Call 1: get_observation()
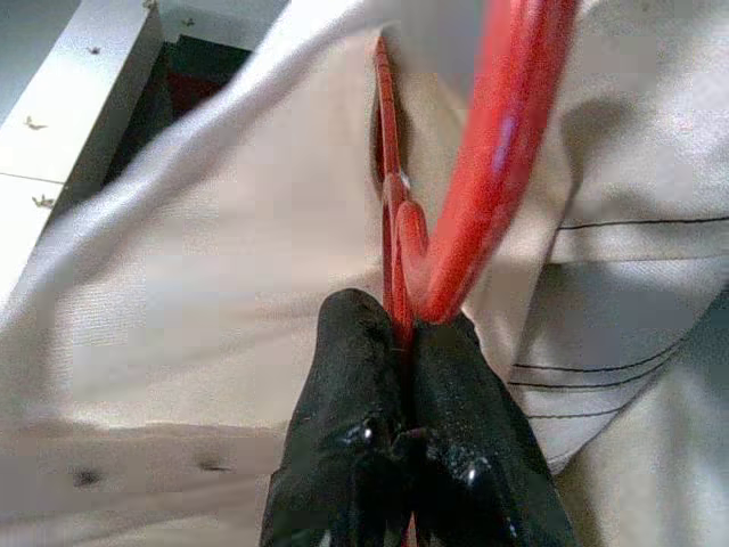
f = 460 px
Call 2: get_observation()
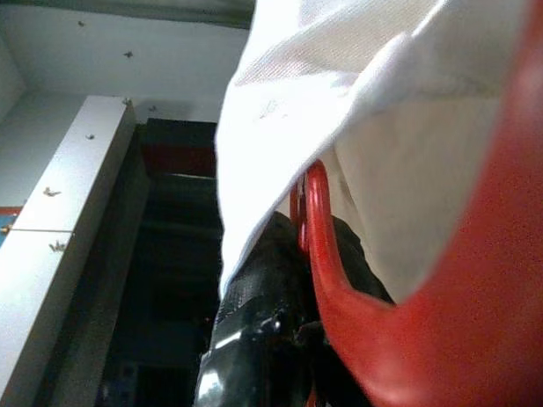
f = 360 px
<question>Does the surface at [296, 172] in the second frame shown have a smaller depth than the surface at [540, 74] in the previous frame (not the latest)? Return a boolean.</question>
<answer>False</answer>
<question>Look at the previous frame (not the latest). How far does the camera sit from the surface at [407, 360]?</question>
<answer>2.9 inches</answer>
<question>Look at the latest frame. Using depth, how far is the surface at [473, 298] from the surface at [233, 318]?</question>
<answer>1.7 inches</answer>
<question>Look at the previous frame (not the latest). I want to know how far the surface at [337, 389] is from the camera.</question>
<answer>2.4 inches</answer>
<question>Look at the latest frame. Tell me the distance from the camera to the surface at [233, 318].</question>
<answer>2.4 inches</answer>
